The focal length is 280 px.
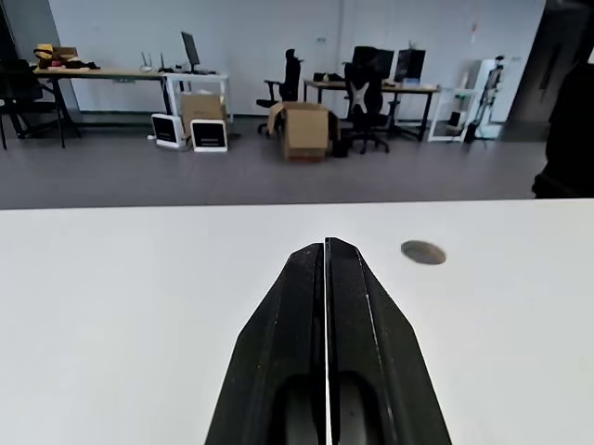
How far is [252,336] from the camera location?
6.2cm

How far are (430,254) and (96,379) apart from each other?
34.8 cm

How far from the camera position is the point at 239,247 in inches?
13.52

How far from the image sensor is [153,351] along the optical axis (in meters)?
0.224

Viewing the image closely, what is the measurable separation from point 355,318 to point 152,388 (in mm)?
204

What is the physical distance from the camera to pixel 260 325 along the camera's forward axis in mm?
63

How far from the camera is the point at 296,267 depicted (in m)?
0.079

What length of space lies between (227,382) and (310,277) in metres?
0.031

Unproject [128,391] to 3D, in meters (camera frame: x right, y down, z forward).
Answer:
(-0.125, 0.108, 0.198)

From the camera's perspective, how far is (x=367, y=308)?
0.212 feet

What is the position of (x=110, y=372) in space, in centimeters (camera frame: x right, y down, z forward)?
(-14.6, 10.0, 21.0)

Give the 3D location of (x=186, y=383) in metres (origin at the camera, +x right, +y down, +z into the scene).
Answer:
(-0.087, 0.105, 0.204)

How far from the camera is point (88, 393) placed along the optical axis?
196 mm

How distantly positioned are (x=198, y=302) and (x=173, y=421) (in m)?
0.104

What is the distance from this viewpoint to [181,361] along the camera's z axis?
218mm

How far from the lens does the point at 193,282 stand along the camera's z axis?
29.2 cm
